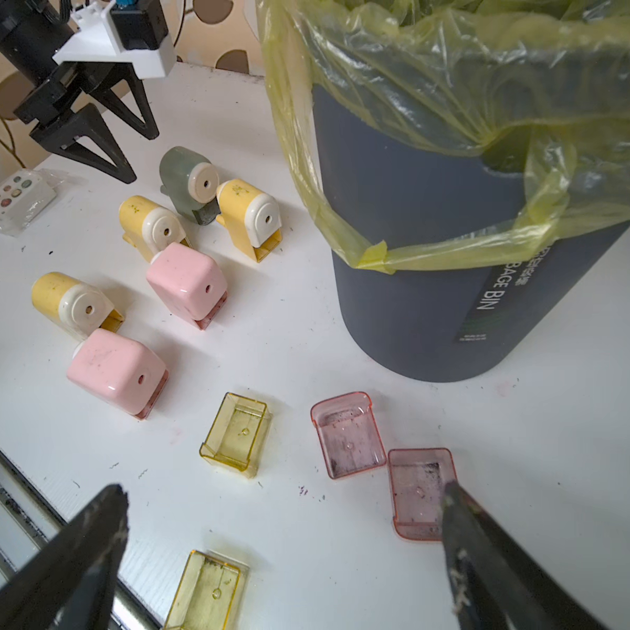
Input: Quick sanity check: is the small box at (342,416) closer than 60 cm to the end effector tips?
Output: Yes.
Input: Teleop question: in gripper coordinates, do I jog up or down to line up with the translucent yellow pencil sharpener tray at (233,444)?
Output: down
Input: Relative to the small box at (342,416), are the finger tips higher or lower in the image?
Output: Lower.
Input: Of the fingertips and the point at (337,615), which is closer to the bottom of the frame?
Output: The point at (337,615).
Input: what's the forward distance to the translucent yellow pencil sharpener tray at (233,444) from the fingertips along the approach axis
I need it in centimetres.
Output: 18.8
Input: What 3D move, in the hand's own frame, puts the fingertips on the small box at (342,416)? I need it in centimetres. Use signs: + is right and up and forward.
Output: [5.5, -15.0, 19.8]
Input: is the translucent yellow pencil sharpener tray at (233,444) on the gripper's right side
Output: No.
